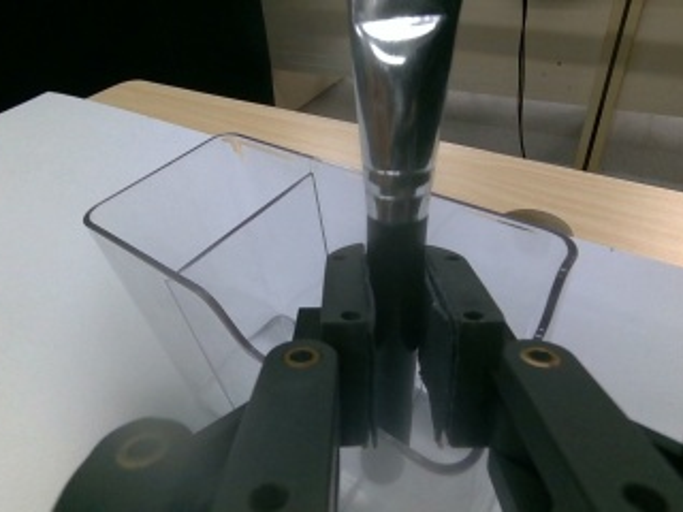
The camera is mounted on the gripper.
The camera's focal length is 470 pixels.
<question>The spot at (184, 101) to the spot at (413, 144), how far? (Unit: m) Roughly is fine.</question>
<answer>About 0.52 m, straight-line.</answer>
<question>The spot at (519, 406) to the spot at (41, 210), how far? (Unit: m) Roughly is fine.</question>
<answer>About 0.37 m, straight-line.</answer>
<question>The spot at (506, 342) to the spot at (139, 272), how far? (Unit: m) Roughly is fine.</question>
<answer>About 0.10 m, straight-line.</answer>
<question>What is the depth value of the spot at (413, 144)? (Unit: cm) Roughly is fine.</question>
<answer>Its depth is about 7 cm.</answer>
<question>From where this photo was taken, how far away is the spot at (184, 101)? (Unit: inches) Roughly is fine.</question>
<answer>Maybe 21 in.</answer>
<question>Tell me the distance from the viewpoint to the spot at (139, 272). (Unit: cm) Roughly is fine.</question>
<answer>13 cm or so.</answer>
